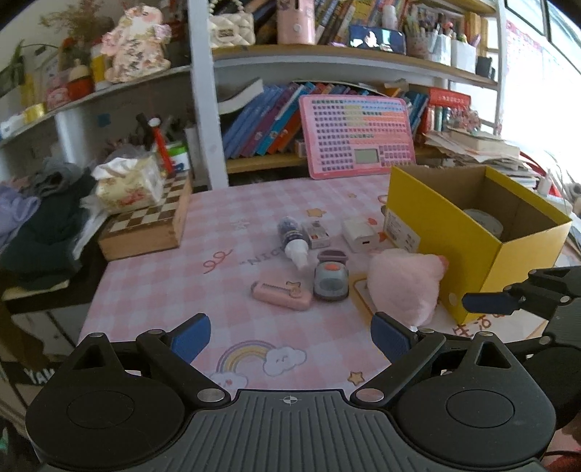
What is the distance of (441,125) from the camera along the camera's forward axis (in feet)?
2.457

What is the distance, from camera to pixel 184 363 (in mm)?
73

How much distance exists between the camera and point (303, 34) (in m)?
0.452

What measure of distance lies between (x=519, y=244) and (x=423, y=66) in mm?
670

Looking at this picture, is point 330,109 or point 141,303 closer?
point 141,303

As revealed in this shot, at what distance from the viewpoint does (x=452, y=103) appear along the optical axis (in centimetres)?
71.1

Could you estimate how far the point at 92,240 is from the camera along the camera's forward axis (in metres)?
0.393

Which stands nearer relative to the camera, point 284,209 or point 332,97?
point 284,209

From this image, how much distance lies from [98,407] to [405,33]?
0.907m

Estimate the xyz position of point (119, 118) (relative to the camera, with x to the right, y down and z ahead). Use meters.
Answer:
(-0.554, -0.428, 0.668)

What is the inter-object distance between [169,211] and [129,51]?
37.5 centimetres

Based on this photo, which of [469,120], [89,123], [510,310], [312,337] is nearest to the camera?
[510,310]

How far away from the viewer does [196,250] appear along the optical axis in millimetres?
411

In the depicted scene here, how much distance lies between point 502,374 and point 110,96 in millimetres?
1007

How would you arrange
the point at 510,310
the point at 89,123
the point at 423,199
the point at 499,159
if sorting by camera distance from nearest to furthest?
the point at 510,310, the point at 423,199, the point at 499,159, the point at 89,123

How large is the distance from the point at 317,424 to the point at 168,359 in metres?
0.051

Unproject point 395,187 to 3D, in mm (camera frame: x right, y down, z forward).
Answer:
(151, -92, 367)

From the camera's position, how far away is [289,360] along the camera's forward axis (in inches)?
9.91

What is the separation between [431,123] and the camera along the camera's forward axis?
73.0 cm

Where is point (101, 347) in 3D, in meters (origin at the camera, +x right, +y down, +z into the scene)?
(-0.065, 0.033, 0.071)

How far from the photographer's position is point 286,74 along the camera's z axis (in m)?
0.694

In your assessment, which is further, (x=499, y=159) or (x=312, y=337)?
(x=499, y=159)

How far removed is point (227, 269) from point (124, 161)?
0.305 metres
